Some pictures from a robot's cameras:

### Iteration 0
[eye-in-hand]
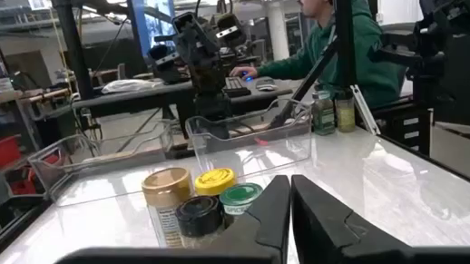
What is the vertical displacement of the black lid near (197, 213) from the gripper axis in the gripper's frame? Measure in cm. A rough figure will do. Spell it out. down: eleven centimetres
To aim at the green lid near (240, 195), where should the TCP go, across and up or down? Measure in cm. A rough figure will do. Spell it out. left: three centimetres, then down: ten centimetres
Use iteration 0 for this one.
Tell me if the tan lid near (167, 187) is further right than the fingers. no

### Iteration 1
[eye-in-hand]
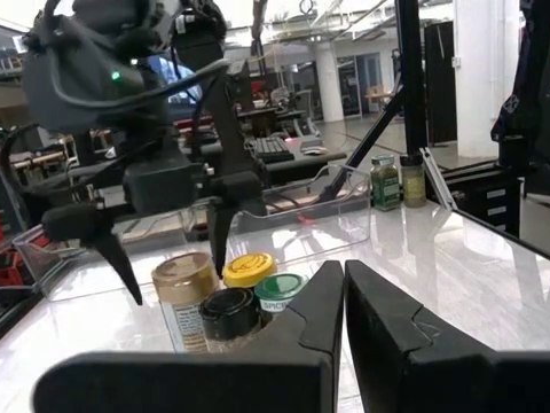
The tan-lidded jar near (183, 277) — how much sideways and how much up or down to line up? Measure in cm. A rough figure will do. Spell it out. left: twelve centimetres, then down: eleven centimetres

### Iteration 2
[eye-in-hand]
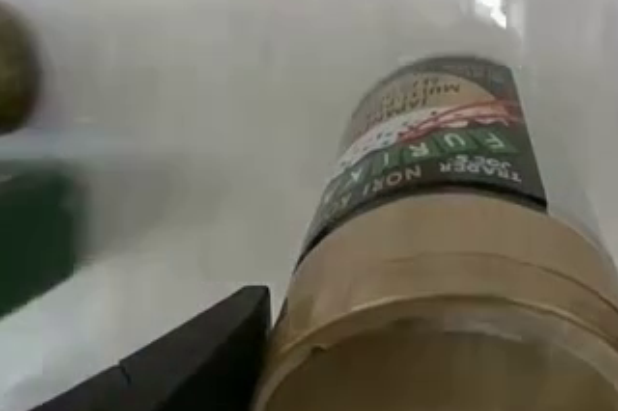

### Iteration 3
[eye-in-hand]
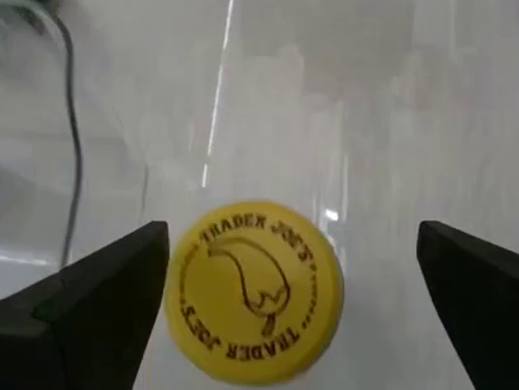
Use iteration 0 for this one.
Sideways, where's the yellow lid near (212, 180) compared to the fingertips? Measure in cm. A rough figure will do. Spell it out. left: seven centimetres
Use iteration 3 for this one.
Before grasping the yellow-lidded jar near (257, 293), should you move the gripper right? no
